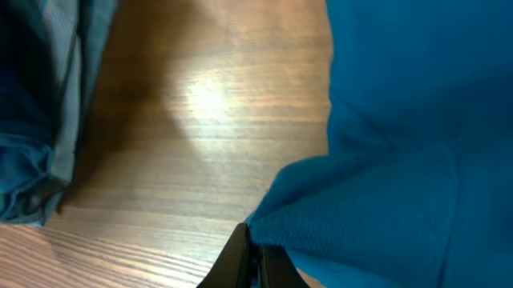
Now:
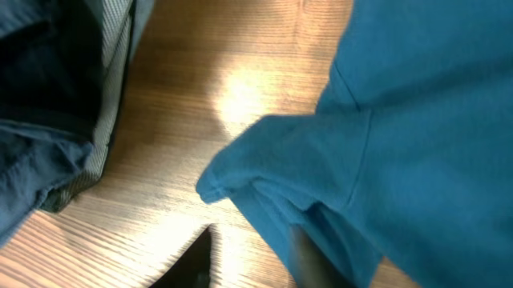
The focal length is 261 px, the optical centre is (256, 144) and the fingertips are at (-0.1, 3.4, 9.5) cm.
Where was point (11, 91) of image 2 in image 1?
out of view
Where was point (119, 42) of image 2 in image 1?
[71, 59]
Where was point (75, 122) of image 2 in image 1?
[30, 128]
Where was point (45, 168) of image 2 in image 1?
[10, 172]
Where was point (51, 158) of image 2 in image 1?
[17, 164]
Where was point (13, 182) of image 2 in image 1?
out of view
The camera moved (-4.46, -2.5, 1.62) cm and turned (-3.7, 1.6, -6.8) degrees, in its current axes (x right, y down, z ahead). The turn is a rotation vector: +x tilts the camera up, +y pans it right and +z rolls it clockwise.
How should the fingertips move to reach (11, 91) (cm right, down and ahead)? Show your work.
Same point in image 1: out of view, so can't triangulate
Depth by eye ≈ 12.5 cm
Right of the camera ≈ -11.9 cm
Down from the camera ≈ -2.6 cm
From the fingertips = (right, down, depth) − fingertips = (-11.9, -2.6, 12.5) − (-0.1, 3.4, 9.5) = (-11.8, -6.0, 3.0) cm
Is that point where the fingertips would close? no
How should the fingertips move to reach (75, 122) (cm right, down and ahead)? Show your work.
Same point in image 1: (30, 128)
Lens distortion: small
Without the rotation = (30, 128) rotated by (3.7, -1.6, 6.8) degrees = (19, 82)
Parallax in x = 19 − 75 = -56 px
Pixels from centre = 19 − 256 = -237 px
Depth = (focal length × move right − pixels from centre × move ahead) ÷ parallax = (261 × (-4.46) − (-237) × 1.62) ÷ (-56) = (-1164.06 − (-383.94)) ÷ (-56) = -780.12 ÷ (-56) = 13.9 cm
Right of the camera ≈ -9.8 cm
Down from the camera ≈ -1.2 cm
From the fingertips = (right, down, depth) − fingertips = (-9.8, -1.2, 13.9) − (-0.1, 3.4, 9.5) = (-9.7, -4.6, 4.4) cm
Is that point where the fingertips would close? no
